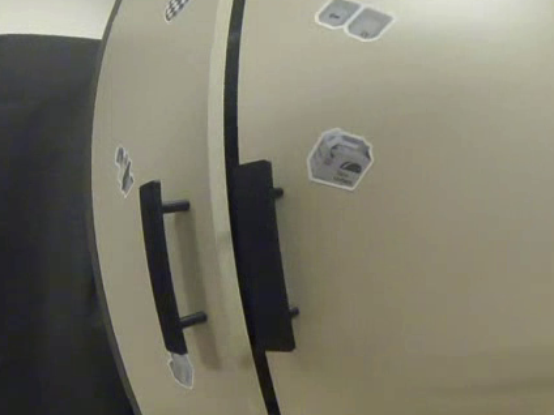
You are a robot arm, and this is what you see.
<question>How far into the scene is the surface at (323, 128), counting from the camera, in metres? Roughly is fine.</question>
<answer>0.30 metres</answer>
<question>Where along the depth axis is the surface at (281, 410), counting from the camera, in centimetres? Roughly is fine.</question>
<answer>33 centimetres</answer>
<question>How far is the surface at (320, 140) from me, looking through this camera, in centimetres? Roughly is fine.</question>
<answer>30 centimetres</answer>
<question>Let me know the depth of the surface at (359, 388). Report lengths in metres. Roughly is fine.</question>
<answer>0.28 metres</answer>
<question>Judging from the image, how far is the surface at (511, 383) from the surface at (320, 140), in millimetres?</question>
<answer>240 millimetres</answer>
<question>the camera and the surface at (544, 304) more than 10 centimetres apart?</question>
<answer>yes</answer>
